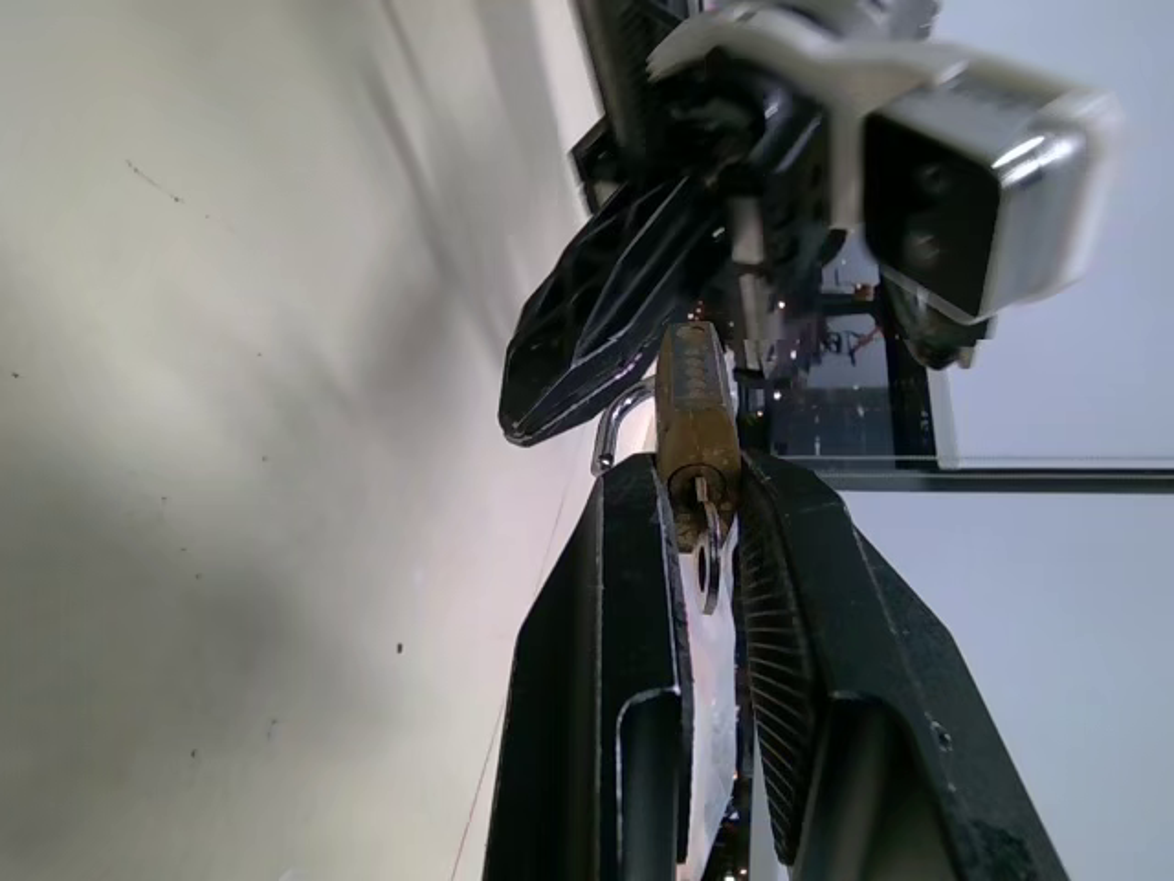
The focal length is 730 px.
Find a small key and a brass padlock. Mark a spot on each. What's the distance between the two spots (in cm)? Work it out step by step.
Small key: pixel (705, 564), depth ≈ 9.6 cm
Brass padlock: pixel (694, 430), depth ≈ 9.7 cm
Offset across the image ≈ 1.8 cm
Depth offset = 9.7 − 9.6 = 0.1 cm
Total distance = √(offset across the image² + depth offset²) = √(1.8² + 0.1²) = 1.8 cm
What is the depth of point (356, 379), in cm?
18.1
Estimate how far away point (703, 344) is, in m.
0.114
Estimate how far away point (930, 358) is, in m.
0.189
